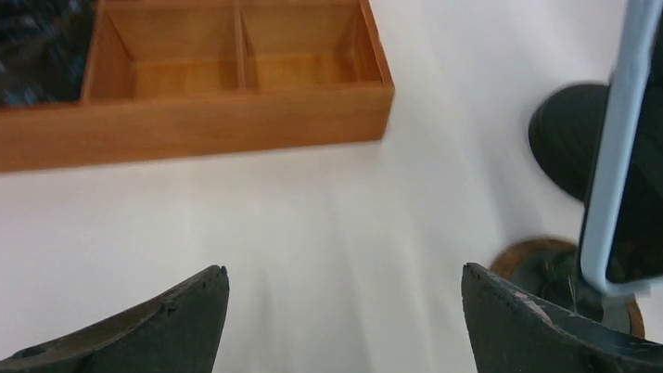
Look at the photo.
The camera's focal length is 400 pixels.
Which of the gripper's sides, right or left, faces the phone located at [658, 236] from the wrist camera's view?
right
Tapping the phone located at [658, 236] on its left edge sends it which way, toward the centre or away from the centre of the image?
away from the centre
